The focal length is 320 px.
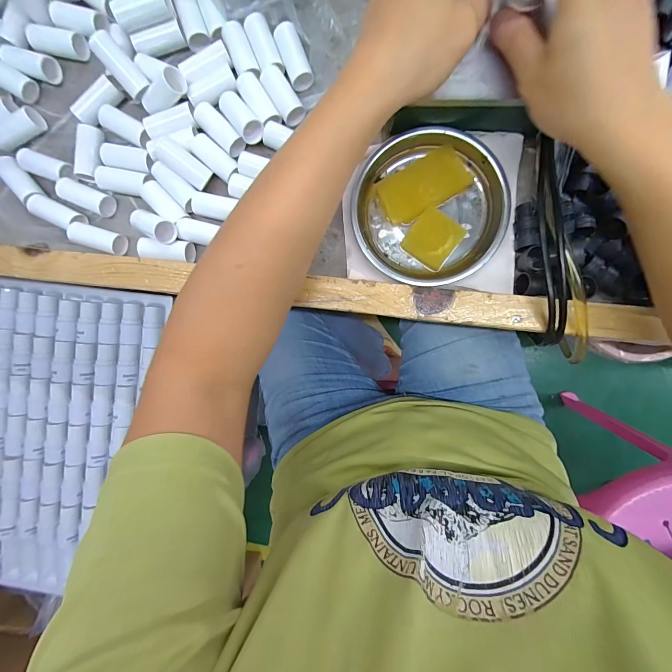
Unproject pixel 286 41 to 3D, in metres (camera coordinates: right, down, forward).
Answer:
(-0.044, -0.258, 0.284)

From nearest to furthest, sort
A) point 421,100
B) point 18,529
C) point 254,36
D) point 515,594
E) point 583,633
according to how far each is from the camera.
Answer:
point 583,633 < point 515,594 < point 421,100 < point 254,36 < point 18,529

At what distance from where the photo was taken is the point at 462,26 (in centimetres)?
18.9

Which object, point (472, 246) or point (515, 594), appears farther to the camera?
point (472, 246)

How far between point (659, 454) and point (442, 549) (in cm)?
65.1

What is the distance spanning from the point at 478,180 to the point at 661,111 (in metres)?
0.122

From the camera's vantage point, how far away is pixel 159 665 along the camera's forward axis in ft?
0.427

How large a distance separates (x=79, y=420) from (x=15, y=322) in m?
0.160

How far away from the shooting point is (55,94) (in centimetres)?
31.9

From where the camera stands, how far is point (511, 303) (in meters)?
0.274

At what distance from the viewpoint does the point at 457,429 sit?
33.7cm

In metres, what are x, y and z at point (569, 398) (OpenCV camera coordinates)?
(0.628, 0.167, 0.872)

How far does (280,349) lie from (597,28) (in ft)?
1.371

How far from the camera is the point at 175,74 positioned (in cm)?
27.8

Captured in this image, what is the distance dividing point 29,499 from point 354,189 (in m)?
0.593

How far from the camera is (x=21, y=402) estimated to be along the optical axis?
448 mm

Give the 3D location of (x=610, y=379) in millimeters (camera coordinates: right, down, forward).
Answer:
(728, 115, 859)

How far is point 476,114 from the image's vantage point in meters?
0.273

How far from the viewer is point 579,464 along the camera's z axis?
892mm

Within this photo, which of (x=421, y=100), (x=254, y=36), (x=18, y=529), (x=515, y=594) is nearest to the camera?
(x=515, y=594)

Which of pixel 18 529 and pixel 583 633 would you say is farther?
pixel 18 529

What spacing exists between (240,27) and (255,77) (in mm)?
45
